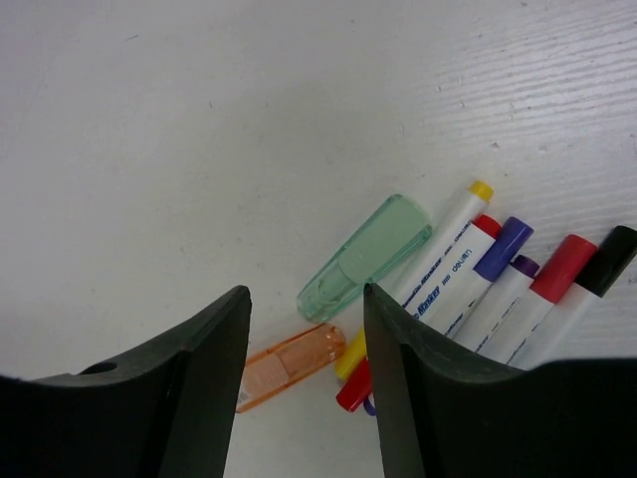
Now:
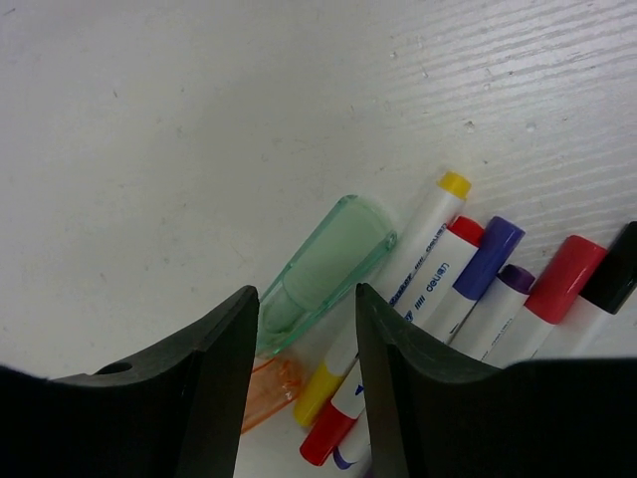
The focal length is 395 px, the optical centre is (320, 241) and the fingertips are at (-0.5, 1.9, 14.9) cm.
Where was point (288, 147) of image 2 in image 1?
[348, 154]
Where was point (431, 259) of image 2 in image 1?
[458, 246]
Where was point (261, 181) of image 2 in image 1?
[325, 180]
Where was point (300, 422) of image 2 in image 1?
[339, 376]
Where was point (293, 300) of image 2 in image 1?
[345, 275]
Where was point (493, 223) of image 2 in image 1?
[509, 222]
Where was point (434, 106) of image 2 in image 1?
[468, 129]
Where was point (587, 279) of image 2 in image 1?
[581, 269]
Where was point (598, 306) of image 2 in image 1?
[588, 289]
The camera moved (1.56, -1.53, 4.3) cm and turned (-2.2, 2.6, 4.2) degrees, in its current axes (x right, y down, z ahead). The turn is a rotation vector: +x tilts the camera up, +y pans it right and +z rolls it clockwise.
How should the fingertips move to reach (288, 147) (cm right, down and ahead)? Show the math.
Same point in image 1: (348, 154)
Lens distortion: small
With the camera's turn undone = (348, 154) rotated by (2.2, -2.6, -4.2) degrees = (323, 137)
Disparity in x = 323 - 288 = 35 px
Pixels from centre = 323 - 320 = 3 px
Depth = (focal length * move right - pixels from centre * move ahead) / disparity = (395 * 1.56 - 3 * 4.3) / 35 = (616.2 - 12.9) / 35 = 603.3 / 35 = 17.2 cm
Right of the camera = (x - centre x) * depth / focal length = (288 - 320) * 17.2 / 395 = -1.4 cm
Down from the camera = (y - centre y) * depth / focal length = (147 - 241) * 17.2 / 395 = -4.1 cm
From the fingertips = (right, down, depth) - fingertips = (-1.4, -4.1, 17.2) - (-0.5, 1.9, 14.9) = (-0.9, -6.0, 2.3) cm
Is that point where the fingertips would close? no
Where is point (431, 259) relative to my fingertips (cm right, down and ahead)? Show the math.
Same point in image 1: (458, 246)
Lens distortion: small
With the camera's turn undone = (458, 246) rotated by (2.2, -2.6, -4.2) degrees = (438, 222)
Disparity in y = 222 - 259 = -37 px
Pixels from centre = 222 - 241 = -19 px
Depth = (focal length * move down - pixels from centre * move ahead) / disparity = (395 * (-1.53) - (-19) * 4.3) / (-37) = (-604.35 - (-81.7)) / (-37) = -522.65 / (-37) = 14.1 cm
Right of the camera = (x - centre x) * depth / focal length = (431 - 320) * 14.1 / 395 = 4.0 cm
Down from the camera = (y - centre y) * depth / focal length = (259 - 241) * 14.1 / 395 = 0.6 cm
From the fingertips = (right, down, depth) - fingertips = (4.0, 0.6, 14.1) - (-0.5, 1.9, 14.9) = (4.5, -1.3, -0.8) cm
Is that point where the fingertips would close? maybe
